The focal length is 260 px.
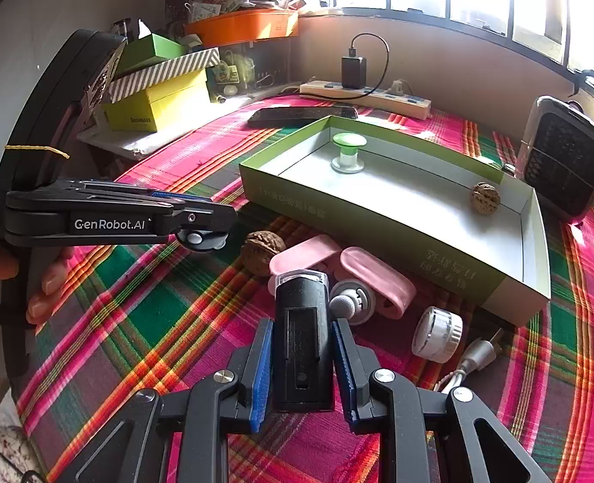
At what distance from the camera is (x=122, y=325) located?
0.146 metres

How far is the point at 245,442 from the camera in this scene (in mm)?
98

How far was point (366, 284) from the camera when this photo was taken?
0.445ft

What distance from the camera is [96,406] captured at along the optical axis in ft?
0.336

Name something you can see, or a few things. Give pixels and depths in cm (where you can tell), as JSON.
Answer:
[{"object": "clear end cap", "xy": [302, 273]}, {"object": "small dark-grilled heater", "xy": [565, 163]}, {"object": "white cord", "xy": [479, 351]}, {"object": "brown walnut", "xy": [484, 198], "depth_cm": 18.6}, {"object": "white ribbed cylindrical cap", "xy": [438, 334], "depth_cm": 10.8}]

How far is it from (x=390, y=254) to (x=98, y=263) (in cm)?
24.3

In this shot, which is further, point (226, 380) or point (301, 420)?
point (301, 420)

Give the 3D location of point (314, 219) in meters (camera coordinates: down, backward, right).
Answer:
(-0.016, -0.189, 0.012)

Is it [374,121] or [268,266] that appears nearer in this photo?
[268,266]

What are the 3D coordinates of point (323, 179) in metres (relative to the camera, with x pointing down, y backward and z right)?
(-0.058, -0.242, 0.024)

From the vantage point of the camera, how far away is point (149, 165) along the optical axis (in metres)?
0.314

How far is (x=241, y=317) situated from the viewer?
0.488 ft

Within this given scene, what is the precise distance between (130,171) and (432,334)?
0.390 metres

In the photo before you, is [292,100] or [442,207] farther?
[292,100]

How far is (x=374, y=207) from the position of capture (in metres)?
0.211

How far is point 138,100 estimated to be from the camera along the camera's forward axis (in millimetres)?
386

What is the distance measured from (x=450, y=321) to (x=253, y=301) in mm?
113

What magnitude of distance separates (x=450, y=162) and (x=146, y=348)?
0.303m
